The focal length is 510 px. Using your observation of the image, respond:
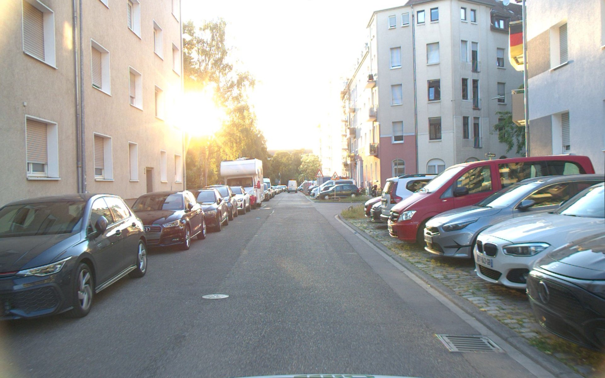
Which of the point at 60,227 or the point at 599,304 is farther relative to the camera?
the point at 60,227

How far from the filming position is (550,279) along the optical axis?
178 inches

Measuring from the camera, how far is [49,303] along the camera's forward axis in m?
5.38

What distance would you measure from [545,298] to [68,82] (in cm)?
1491

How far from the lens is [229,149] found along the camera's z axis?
4728 centimetres

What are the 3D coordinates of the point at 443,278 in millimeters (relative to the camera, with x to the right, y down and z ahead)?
(2135, 1388, 7989)

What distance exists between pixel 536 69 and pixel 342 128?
5803cm

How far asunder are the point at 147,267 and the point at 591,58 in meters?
13.7

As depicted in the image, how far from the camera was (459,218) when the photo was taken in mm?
9175

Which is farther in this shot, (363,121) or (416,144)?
(363,121)

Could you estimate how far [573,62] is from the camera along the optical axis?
52.3 feet

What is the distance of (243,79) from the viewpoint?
1797 inches

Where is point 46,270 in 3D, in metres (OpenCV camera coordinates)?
(-2.84, 0.87, 5.53)

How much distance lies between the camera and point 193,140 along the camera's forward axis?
38542mm

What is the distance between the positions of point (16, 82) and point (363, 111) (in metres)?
52.2

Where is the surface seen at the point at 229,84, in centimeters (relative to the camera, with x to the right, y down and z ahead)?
(-693, -863, 4552)

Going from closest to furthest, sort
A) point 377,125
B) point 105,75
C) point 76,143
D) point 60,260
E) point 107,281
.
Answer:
1. point 60,260
2. point 107,281
3. point 76,143
4. point 105,75
5. point 377,125

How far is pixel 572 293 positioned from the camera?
13.8ft

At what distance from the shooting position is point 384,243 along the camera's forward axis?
41.9 ft

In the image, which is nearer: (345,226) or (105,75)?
(345,226)

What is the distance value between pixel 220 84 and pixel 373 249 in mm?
35769

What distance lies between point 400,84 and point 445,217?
42.2 m

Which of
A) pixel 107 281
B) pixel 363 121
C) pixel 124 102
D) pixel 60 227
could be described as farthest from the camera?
pixel 363 121
